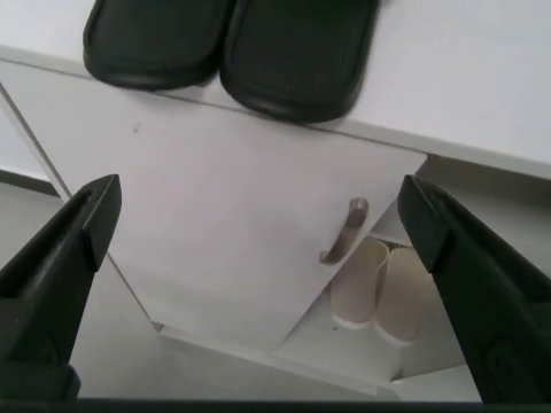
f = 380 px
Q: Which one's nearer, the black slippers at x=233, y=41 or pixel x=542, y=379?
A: Pixel x=542, y=379.
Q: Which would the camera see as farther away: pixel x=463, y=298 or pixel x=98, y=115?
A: Pixel x=98, y=115.
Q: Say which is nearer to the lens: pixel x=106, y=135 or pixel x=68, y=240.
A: Pixel x=68, y=240.
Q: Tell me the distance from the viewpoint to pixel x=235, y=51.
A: 216 mm.
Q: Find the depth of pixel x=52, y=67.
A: 218 mm.
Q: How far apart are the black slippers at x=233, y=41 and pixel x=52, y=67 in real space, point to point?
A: 114 mm.
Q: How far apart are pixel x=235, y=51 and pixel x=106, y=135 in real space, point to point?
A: 125 mm.
